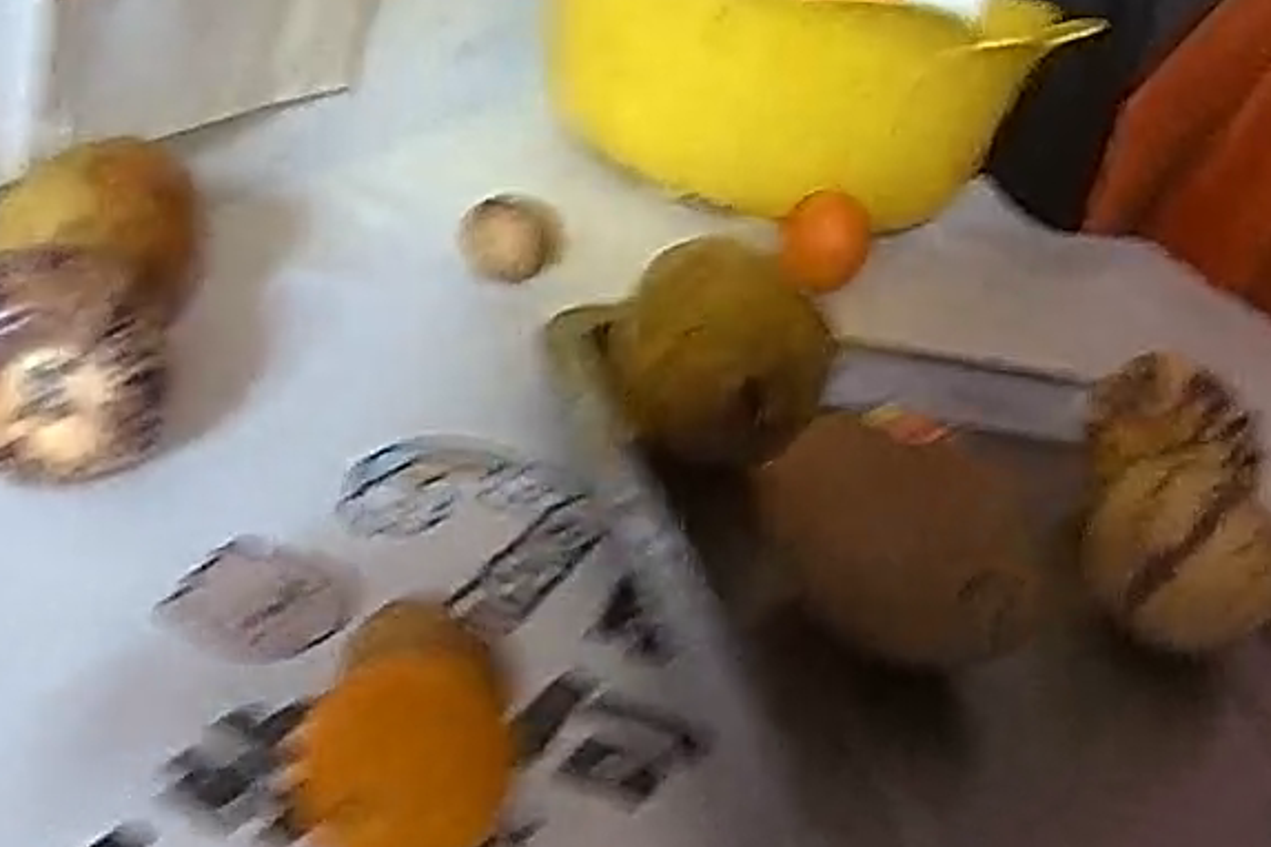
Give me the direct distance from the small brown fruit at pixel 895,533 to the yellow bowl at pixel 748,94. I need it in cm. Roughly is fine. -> Around 26 cm, point to point.
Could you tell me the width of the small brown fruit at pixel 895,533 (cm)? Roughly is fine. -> That'd be about 5 cm.
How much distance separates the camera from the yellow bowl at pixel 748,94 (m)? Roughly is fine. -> It's roughly 0.53 m from the lens.
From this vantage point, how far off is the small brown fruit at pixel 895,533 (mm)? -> It's about 317 mm away.
